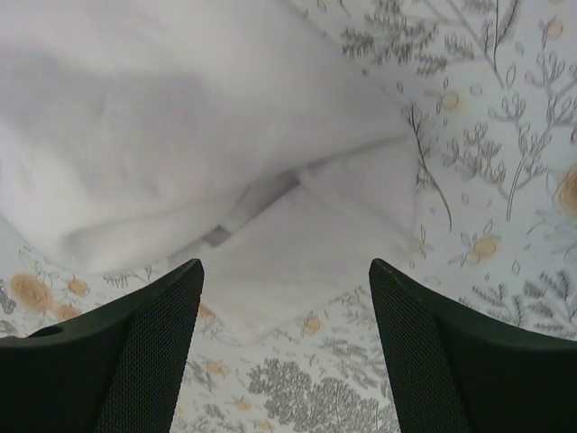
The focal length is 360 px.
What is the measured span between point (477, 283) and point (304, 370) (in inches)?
5.90

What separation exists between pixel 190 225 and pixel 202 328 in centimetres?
10.8

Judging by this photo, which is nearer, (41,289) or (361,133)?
(361,133)

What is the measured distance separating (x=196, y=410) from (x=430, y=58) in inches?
13.73

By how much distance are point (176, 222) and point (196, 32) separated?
4.48 inches

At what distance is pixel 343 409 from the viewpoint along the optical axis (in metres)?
0.298

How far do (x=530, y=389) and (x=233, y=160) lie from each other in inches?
7.15

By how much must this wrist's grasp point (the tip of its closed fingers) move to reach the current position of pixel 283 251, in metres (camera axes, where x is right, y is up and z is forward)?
(-0.002, -0.002, 0.090)

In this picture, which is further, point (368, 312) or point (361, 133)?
point (368, 312)

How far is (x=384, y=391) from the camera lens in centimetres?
28.1

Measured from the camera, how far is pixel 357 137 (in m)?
0.192

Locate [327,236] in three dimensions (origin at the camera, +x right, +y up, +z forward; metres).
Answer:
(0.025, -0.010, 0.229)

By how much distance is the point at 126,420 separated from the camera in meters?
0.082

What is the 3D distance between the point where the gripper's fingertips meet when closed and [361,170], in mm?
82

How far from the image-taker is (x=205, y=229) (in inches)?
9.10

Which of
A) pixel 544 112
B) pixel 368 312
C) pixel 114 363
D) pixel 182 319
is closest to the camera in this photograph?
pixel 114 363

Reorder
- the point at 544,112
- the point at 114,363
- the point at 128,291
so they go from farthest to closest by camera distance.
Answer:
the point at 128,291 → the point at 544,112 → the point at 114,363

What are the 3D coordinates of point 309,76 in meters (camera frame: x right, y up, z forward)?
(0.012, 0.080, 0.196)

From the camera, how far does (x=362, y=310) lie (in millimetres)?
256

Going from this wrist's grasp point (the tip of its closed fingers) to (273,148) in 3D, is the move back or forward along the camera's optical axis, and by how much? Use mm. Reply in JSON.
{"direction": "forward", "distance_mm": 53}

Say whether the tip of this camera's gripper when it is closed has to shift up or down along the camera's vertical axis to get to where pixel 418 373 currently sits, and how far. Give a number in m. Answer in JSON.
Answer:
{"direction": "down", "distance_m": 0.022}

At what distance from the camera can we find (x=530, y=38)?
0.576 ft

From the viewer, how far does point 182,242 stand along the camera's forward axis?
0.235 m

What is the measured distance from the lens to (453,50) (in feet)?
0.603

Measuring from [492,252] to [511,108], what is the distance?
0.284 ft

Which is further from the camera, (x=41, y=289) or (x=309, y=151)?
(x=41, y=289)

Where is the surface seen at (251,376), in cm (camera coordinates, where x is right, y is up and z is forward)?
(-3.3, -13.5, 30.4)
